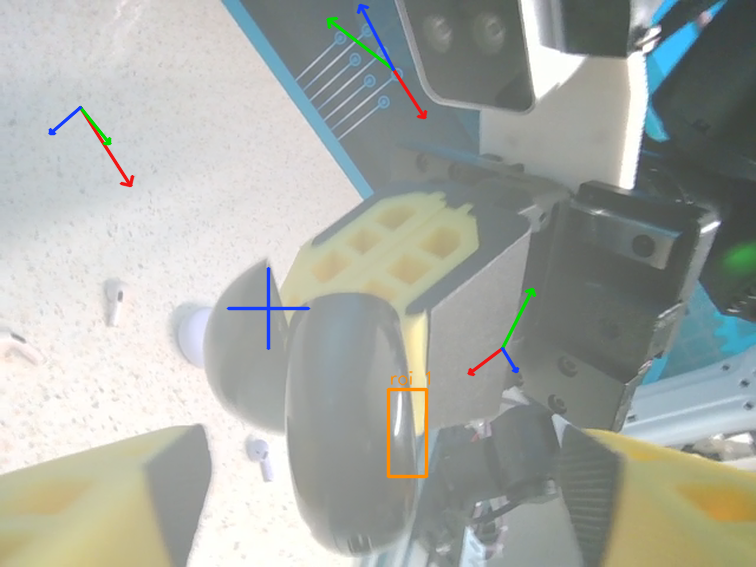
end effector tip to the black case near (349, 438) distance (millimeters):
31
